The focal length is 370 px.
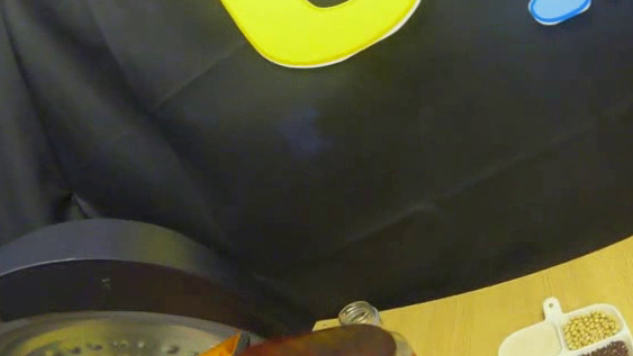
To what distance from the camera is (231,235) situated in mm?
621

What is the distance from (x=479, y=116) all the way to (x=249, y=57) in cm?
35.1

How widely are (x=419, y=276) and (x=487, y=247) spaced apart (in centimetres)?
12.9

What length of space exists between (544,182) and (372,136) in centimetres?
28.4

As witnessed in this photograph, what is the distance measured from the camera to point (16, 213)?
0.60 m

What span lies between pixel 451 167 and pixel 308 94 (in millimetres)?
242

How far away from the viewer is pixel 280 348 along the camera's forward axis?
0.221 ft

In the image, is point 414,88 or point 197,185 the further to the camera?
point 197,185

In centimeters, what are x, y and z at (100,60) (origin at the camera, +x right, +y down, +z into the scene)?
(-40.1, -25.9, 56.0)

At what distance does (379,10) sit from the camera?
446mm

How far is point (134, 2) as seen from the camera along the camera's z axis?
0.52 meters

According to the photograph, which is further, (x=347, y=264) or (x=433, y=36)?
(x=347, y=264)

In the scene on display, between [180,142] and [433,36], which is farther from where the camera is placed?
[180,142]

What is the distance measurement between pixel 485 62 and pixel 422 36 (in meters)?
0.10

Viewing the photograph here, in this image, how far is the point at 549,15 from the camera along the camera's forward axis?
0.39m

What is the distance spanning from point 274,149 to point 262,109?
74mm

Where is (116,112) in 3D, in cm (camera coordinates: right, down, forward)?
(-37.0, -14.2, 59.0)

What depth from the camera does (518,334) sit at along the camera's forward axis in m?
0.37

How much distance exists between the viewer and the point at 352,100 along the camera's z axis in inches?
19.87

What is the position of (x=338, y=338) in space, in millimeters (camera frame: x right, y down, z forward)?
(6, 39, 71)

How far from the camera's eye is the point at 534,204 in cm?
49.2
